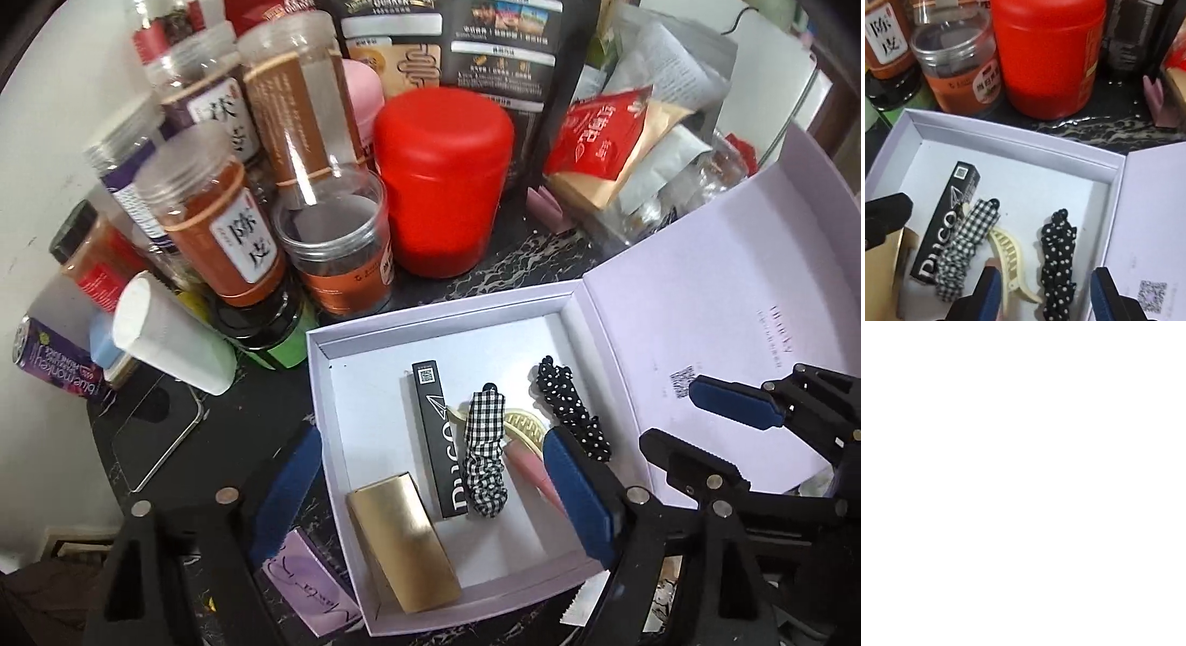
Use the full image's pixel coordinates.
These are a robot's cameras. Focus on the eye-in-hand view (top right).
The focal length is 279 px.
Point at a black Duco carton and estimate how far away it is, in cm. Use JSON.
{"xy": [946, 235], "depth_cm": 23.2}
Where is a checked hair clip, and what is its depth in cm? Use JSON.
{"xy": [966, 248], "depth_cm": 22.0}
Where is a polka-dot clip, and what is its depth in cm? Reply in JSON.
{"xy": [1059, 271], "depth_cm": 22.2}
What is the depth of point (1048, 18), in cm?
17.8
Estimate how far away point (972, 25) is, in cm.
20.8
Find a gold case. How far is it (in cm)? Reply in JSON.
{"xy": [879, 290], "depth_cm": 20.1}
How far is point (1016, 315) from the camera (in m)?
0.232
